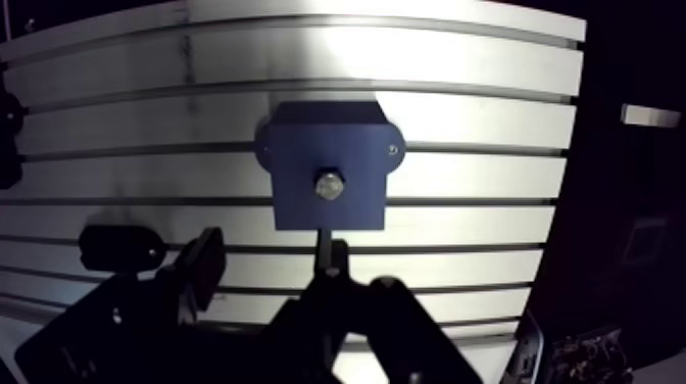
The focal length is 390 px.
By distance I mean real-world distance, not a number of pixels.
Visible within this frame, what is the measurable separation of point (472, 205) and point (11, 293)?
597mm

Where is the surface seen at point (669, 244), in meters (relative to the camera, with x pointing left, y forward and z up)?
(-1.769, 1.532, -0.225)

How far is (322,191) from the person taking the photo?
0.239 m

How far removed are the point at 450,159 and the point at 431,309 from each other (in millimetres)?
166

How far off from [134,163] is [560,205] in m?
1.541

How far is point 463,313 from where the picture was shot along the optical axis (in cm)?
39.5

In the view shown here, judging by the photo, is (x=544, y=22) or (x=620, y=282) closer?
(x=544, y=22)

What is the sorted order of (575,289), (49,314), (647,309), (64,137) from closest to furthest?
1. (64,137)
2. (49,314)
3. (575,289)
4. (647,309)

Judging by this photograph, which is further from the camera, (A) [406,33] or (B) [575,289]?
(B) [575,289]

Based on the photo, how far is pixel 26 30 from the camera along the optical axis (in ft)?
0.829

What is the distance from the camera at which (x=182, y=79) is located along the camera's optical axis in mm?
283

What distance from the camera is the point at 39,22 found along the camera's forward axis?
0.252m

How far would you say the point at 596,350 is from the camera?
163.4 centimetres

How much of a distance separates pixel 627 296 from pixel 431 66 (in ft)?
6.994

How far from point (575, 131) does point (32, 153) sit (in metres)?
1.555

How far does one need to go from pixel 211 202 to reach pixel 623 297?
7.150ft

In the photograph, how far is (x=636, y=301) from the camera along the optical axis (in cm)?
168.5

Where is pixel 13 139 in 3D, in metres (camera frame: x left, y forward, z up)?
(0.337, 0.297, 0.065)

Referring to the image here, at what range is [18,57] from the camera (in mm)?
263

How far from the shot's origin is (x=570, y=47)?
10.87 inches

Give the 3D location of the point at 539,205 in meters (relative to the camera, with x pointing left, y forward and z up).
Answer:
(-0.191, 0.339, -0.003)

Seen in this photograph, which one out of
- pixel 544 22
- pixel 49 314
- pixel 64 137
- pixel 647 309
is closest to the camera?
pixel 544 22

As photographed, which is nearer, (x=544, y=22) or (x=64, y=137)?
(x=544, y=22)
